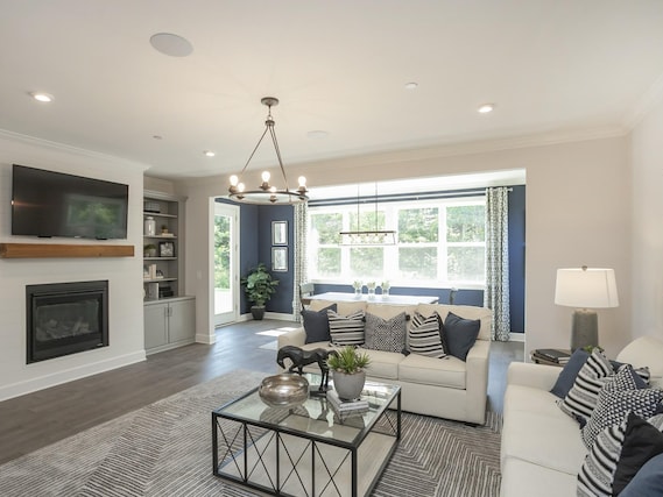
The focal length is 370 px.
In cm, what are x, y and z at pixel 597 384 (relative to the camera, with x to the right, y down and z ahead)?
(153, 79, 215)

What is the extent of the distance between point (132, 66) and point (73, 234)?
2.73 m

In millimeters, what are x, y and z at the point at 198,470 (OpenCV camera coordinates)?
(-905, 1515, 2496)

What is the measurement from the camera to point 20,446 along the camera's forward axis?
2.84 metres

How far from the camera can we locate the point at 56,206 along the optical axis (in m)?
4.14

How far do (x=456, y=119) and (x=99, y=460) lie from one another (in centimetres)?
404

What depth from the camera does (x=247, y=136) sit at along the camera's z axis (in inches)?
158

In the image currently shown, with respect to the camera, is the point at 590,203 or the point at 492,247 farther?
the point at 492,247

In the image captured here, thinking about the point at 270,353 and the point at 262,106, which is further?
the point at 270,353

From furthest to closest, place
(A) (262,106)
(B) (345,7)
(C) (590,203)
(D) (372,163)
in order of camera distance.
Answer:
(D) (372,163) → (C) (590,203) → (A) (262,106) → (B) (345,7)

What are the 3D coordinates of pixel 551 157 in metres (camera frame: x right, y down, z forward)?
(2.33, -0.96, 3.95)

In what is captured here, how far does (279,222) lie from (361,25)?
6.58 m

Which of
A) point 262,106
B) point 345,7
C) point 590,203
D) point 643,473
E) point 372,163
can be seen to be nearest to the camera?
point 643,473

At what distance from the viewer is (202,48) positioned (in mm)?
2239

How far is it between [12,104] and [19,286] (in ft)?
6.44

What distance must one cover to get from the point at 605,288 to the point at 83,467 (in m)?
4.09

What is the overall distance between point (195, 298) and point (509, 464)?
5.41 metres

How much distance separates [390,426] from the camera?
310cm

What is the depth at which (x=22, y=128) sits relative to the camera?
12.0ft

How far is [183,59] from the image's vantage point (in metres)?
2.38

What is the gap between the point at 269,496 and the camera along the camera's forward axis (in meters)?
2.23

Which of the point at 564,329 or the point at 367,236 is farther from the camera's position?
the point at 367,236

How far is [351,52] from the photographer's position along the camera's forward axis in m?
2.31
